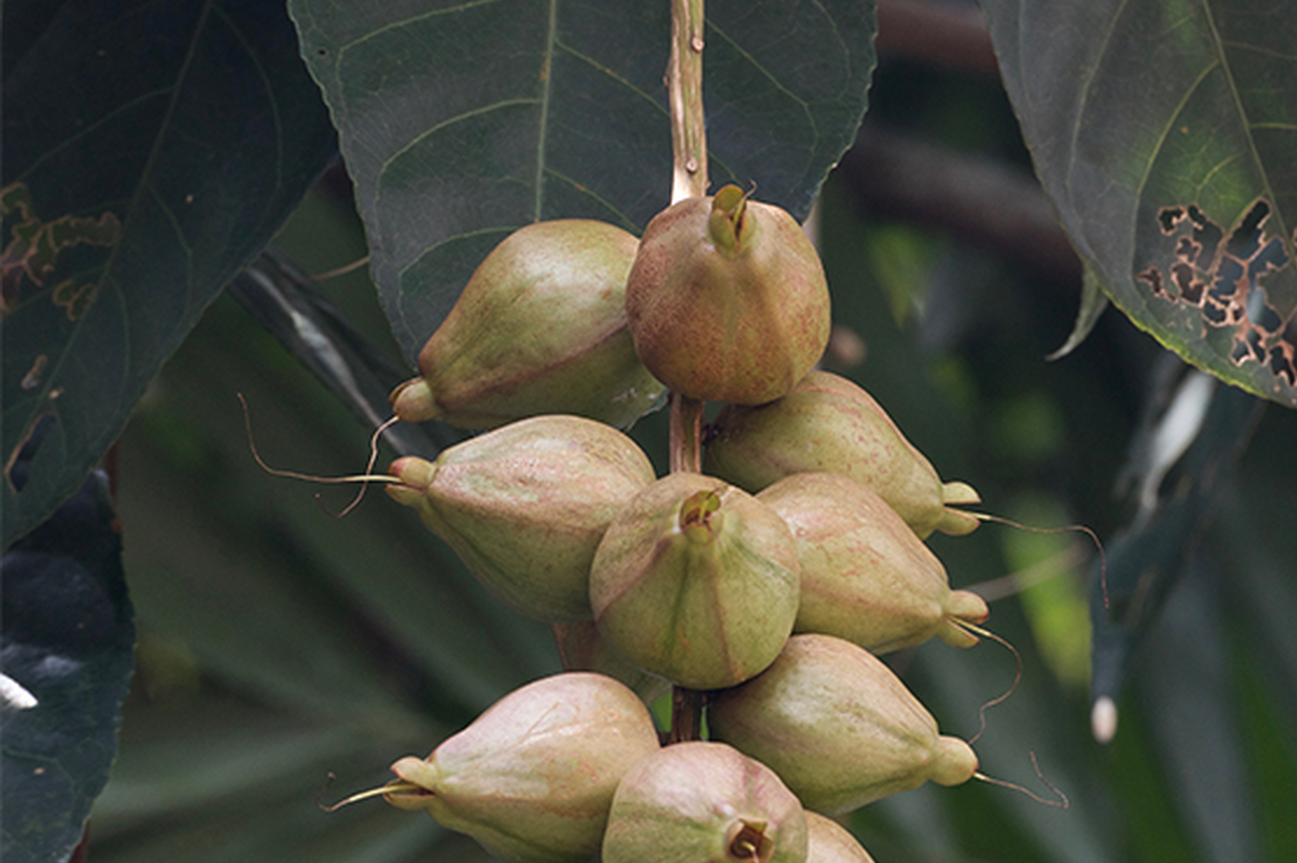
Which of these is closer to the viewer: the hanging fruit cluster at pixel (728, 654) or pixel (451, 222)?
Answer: The hanging fruit cluster at pixel (728, 654)
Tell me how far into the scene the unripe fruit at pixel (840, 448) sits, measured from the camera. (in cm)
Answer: Roughly 40.0 centimeters
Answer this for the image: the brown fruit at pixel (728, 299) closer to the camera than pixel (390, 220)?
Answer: Yes
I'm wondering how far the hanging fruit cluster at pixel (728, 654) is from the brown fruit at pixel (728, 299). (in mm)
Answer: Roughly 58 millimeters
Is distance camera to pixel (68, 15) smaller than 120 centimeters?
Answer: Yes
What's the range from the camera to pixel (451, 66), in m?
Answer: Roughly 0.458 meters
